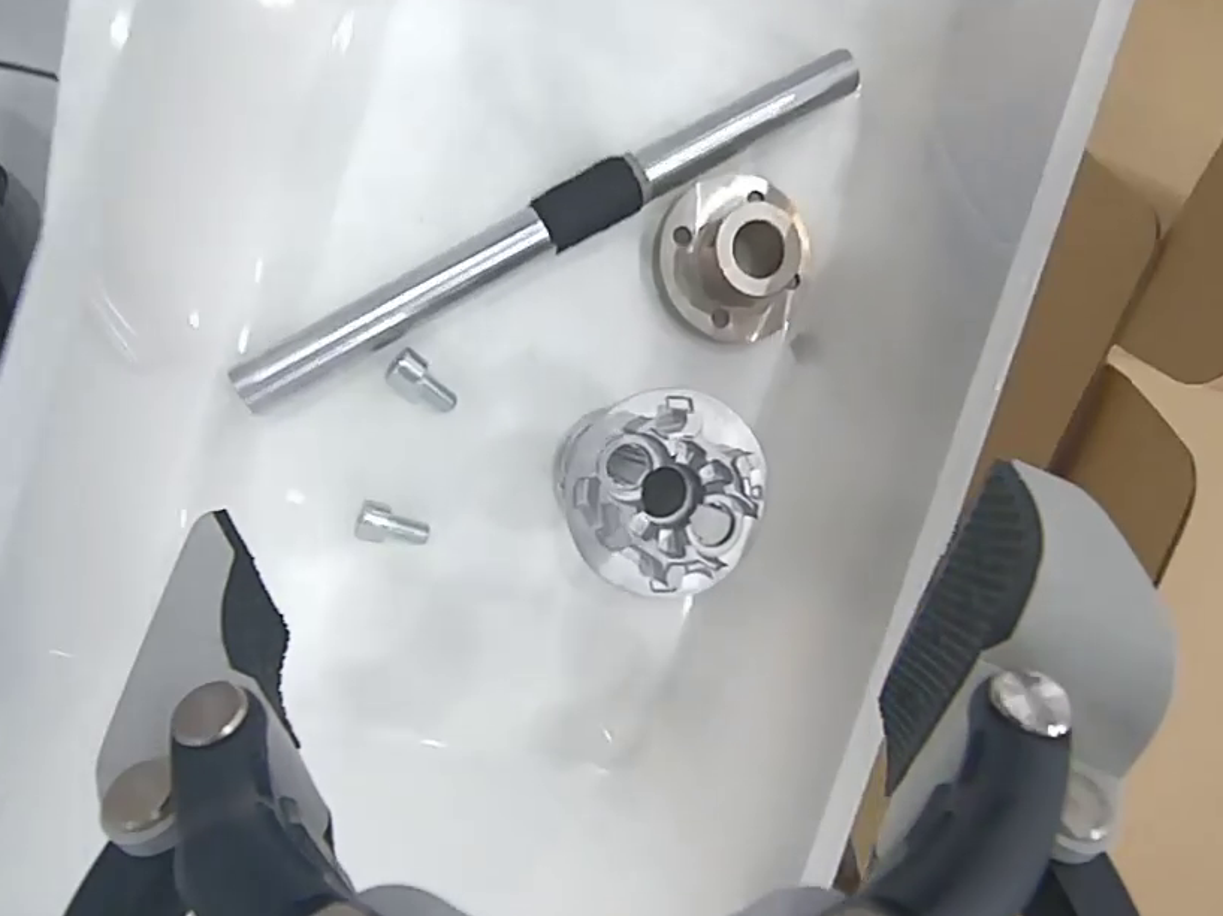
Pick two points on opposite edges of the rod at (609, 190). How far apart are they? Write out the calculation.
Physical size ≈ 23.0 cm
Endpoints: (239, 396), (851, 57)
Apparent size = √((851 - 239)² + (396 - 57)²) = 700 px
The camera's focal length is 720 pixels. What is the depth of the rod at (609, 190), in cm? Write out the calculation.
Depth = focal length × physical size / apparent size = 720 × 23.0 / 700 = 23.7 cm
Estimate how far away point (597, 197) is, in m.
0.224
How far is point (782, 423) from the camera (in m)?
0.249
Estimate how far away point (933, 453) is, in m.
0.180
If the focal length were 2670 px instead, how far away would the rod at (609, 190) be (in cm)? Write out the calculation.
Depth = focal length × physical size / apparent size = 2670 × 23.0 / 700 = 87.7 cm
